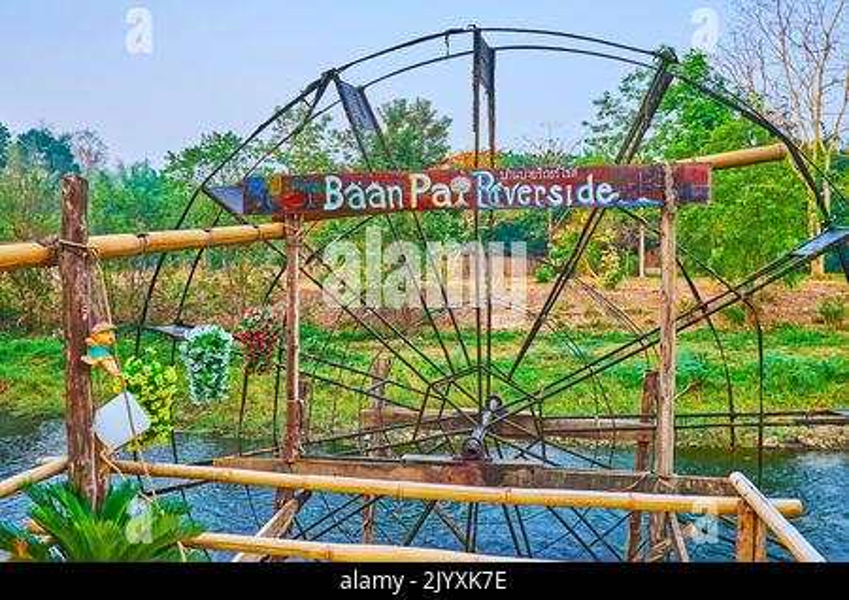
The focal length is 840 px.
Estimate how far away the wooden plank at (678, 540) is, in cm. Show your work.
Edge pixels: (674, 513), (676, 561)
Physical size ≈ 25.4 cm
Size in pixels = √((676 - 674)² + (561 - 513)²) = 48 px
Depth = focal length × physical size / size in pixels = 840 × 25.4 / 48 = 444.5 cm
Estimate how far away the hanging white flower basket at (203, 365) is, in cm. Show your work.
Edge pixels: (205, 324), (205, 404)
Physical size ≈ 39.1 cm
Size in pixels = 404 - 324 = 80 px
Depth = focal length × physical size / size in pixels = 840 × 39.1 / 80 = 410.6 cm
